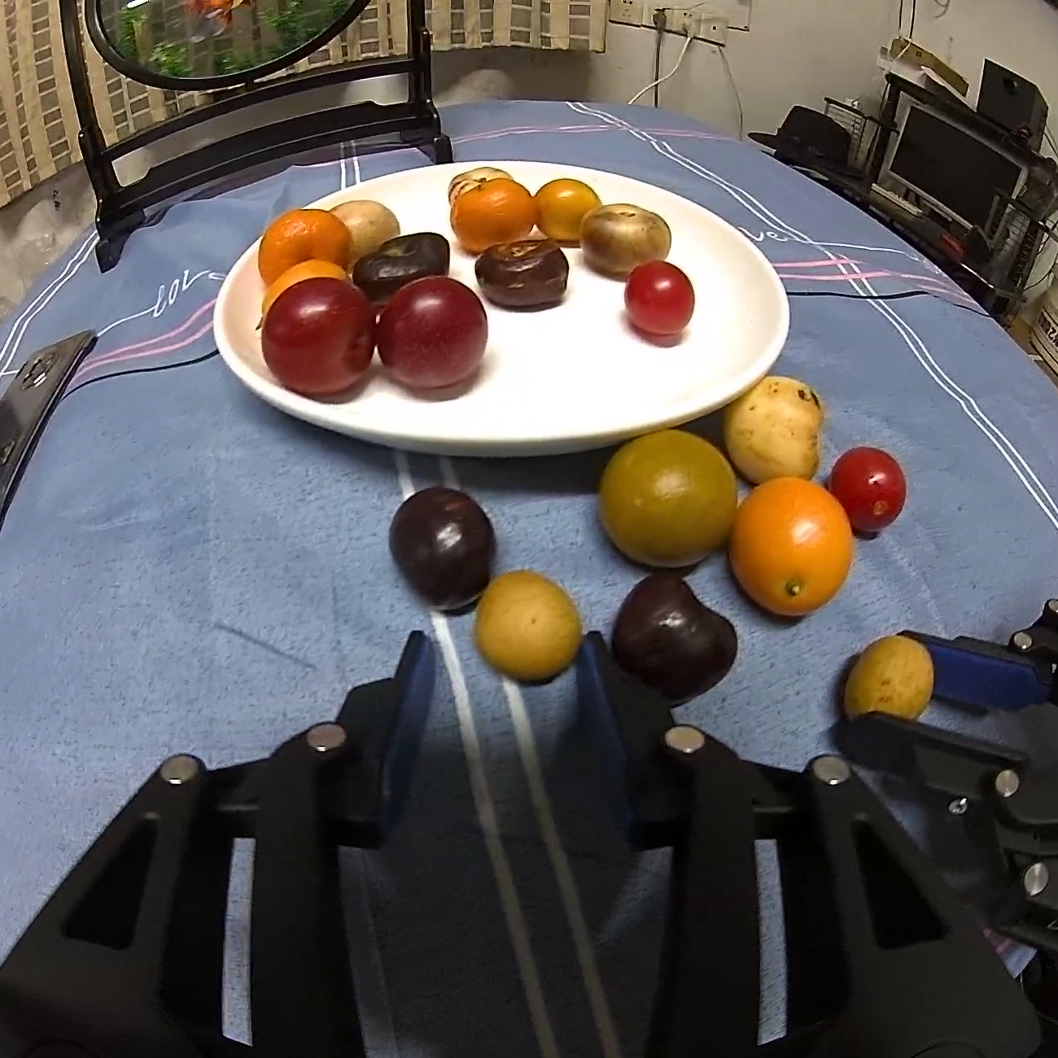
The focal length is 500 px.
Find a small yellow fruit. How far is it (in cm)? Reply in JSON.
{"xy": [527, 625], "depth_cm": 11.1}
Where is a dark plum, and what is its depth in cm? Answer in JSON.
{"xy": [442, 548], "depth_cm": 12.2}
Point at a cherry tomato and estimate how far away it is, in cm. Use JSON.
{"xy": [867, 489], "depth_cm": 13.3}
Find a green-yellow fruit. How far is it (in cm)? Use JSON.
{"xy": [668, 497], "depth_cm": 12.1}
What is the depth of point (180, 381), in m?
0.193
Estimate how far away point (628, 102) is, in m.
0.882
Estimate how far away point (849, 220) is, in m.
0.332
